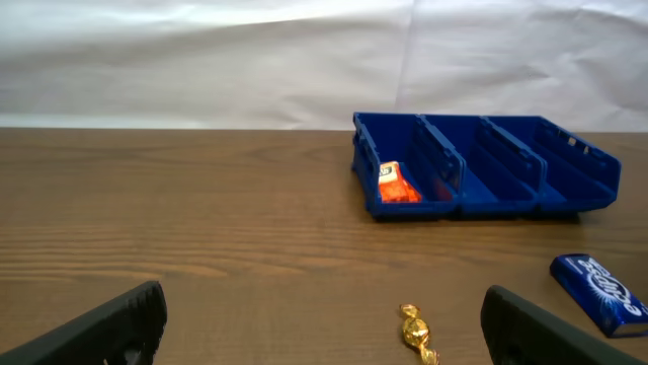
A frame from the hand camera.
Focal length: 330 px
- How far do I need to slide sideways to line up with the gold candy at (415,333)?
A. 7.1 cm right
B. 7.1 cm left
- A. 7.1 cm right
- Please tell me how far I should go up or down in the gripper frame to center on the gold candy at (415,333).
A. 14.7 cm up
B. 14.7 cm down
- B. 14.7 cm down
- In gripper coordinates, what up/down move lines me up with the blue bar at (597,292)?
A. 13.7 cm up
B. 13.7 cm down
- B. 13.7 cm down
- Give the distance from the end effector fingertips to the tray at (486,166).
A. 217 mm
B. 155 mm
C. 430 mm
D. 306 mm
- C. 430 mm
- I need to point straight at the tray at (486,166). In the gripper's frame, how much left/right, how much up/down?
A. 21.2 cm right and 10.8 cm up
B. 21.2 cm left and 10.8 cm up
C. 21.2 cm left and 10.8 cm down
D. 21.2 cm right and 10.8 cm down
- D. 21.2 cm right and 10.8 cm down
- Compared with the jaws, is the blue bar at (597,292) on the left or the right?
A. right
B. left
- A. right
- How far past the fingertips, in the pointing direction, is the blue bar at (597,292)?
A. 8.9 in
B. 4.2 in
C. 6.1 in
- C. 6.1 in
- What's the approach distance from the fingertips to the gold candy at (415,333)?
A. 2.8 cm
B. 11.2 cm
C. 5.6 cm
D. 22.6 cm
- B. 11.2 cm
